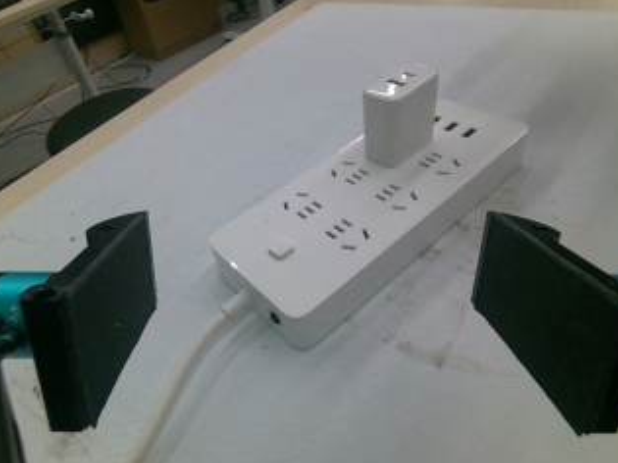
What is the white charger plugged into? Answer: The white charger is plugged into the top of the white power strip.
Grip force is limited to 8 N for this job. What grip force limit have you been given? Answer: My grip force limit is 8 N.
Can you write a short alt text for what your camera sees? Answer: A white power strip with a charger plugged in lies on a pale tabletop between two dark gripper fingers.
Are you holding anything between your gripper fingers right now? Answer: No, my gripper fingers are open and not holding anything.
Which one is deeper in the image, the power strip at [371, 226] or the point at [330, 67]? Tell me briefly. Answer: Probably the point at [330, 67].
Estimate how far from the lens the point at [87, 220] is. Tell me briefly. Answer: Roughly 13.0 inches.
